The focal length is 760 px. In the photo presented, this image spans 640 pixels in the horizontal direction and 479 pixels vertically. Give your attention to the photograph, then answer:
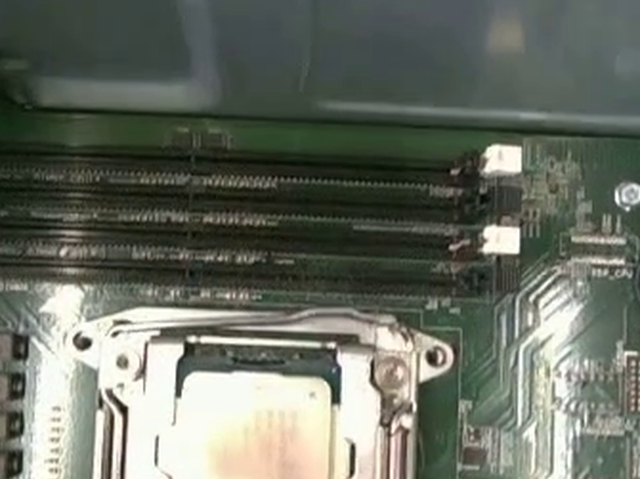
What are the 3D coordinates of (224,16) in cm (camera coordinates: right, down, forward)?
(-2.0, -4.5, 16.1)

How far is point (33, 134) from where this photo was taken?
0.206 m

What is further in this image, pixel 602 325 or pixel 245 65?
pixel 602 325

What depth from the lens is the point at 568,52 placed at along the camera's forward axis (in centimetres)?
17.4

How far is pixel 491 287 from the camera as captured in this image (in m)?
0.192

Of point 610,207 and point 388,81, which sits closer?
point 388,81

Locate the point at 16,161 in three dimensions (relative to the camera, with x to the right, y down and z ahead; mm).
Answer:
(-81, -21, 202)

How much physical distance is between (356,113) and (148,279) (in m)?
0.071

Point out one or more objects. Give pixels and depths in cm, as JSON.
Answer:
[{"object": "thin metal lever", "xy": [245, 319], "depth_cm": 19.7}, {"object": "cpu cover", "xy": [125, 403], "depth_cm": 19.2}]

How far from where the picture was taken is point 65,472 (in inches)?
7.49

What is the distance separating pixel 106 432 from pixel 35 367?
0.026m

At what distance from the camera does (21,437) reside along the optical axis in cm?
19.1

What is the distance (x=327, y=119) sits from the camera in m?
0.211

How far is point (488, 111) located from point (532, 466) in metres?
0.095

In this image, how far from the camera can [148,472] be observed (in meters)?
0.186

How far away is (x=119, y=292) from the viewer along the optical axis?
20.0 cm

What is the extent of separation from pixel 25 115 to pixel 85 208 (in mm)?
31

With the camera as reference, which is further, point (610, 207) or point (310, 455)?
point (610, 207)
